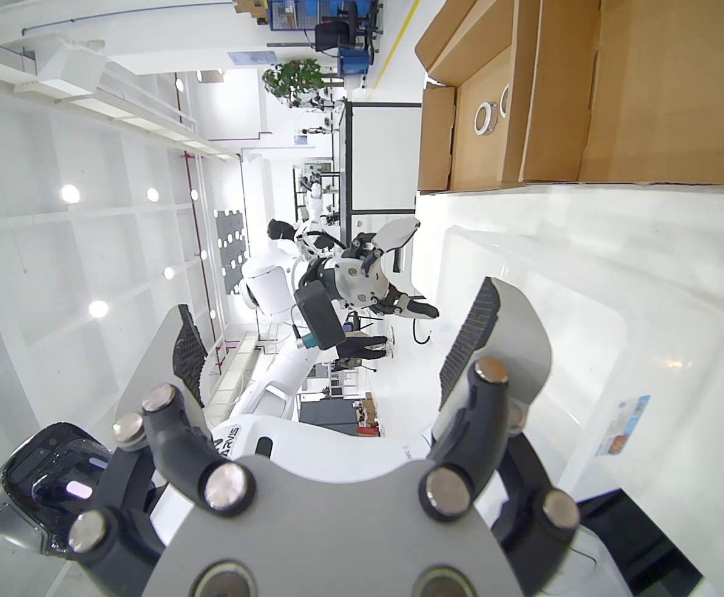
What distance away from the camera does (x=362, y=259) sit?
1.148 feet

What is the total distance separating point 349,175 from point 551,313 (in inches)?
31.88

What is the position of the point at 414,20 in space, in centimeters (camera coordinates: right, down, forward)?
(46.7, -248.8, 248.1)

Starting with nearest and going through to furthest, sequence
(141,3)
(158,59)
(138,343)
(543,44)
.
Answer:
(543,44)
(141,3)
(158,59)
(138,343)

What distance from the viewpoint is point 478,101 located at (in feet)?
1.684

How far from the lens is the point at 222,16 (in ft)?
10.022

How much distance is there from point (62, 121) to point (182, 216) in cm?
256.7

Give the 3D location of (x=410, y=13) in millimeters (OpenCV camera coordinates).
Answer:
(446, -2615, 2522)

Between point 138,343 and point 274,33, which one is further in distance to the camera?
point 138,343

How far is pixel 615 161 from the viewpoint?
0.897 ft

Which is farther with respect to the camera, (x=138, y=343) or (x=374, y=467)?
(x=138, y=343)

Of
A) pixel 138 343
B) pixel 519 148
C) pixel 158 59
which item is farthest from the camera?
pixel 138 343

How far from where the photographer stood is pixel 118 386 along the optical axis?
4.071 metres

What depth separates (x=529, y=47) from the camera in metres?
0.306

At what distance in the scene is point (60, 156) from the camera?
314.5cm

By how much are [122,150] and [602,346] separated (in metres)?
5.972

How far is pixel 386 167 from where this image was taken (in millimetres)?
1010

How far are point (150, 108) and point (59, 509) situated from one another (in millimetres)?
5845

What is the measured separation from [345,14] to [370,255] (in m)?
4.726

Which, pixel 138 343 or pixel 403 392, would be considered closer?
pixel 403 392

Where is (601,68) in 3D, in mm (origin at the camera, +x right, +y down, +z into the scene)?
(238, -227, 275)

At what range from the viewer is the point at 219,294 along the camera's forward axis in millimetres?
6708

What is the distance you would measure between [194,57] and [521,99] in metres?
4.730
